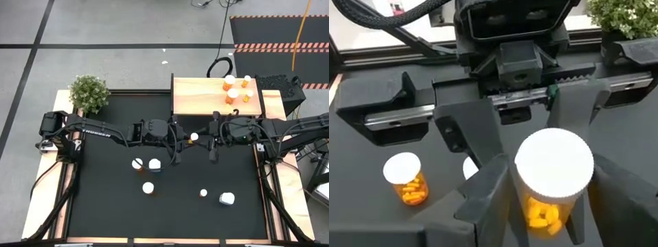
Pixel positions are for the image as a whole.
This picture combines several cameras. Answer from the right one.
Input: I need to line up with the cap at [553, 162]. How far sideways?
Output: 0.1 centimeters right
